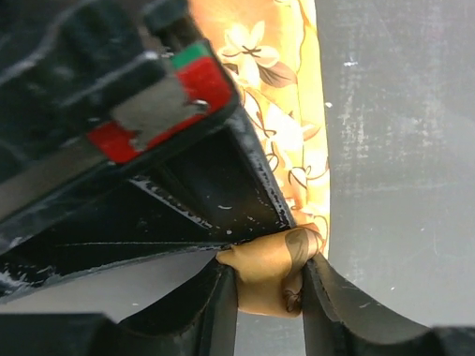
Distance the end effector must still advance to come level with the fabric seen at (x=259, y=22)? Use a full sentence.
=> Only counting the approach direction, the fabric seen at (x=259, y=22) is forward of the fingertip plane by 2.0 inches.
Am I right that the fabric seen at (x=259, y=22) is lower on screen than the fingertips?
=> No.
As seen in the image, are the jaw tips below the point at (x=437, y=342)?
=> No.
